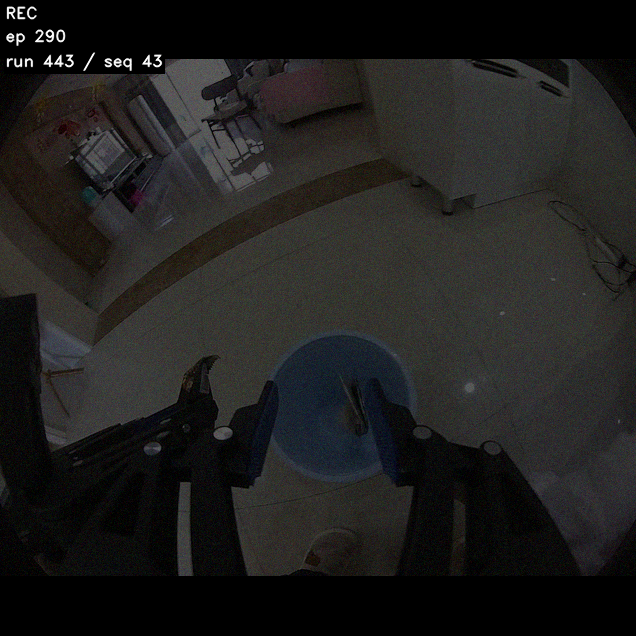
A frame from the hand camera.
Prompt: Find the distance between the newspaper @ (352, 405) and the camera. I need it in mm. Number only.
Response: 532

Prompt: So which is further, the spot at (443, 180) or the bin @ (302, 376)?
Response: spot at (443, 180)

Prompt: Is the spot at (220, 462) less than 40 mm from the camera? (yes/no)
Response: No

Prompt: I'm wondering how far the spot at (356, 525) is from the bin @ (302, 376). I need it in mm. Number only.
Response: 411

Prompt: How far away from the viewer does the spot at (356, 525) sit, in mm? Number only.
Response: 446

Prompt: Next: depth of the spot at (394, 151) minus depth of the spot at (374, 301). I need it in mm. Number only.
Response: 211

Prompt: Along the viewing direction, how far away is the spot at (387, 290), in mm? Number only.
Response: 708

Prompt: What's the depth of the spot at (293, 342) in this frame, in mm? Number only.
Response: 707

